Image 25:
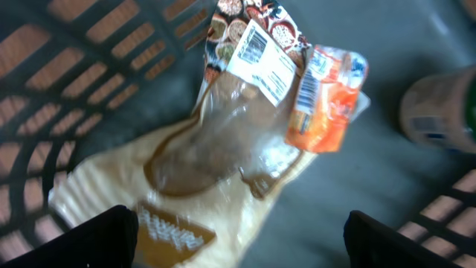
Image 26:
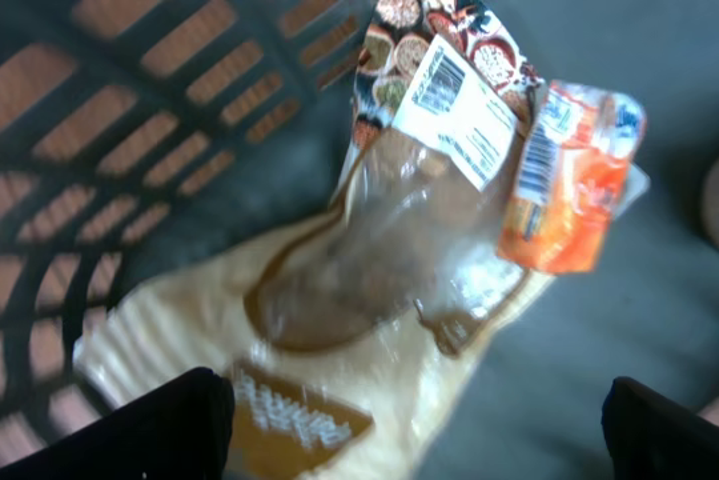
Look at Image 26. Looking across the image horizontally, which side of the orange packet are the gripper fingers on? Left
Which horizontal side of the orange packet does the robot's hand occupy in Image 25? Left
